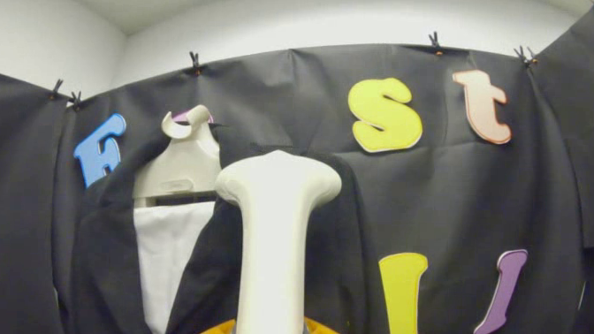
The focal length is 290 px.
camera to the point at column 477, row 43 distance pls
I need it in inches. 33.6 inches
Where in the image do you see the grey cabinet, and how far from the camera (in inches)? I can't answer that: there isn't a grey cabinet in the photo.
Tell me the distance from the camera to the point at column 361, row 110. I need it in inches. 29.4 inches
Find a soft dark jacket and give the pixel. column 113, row 284
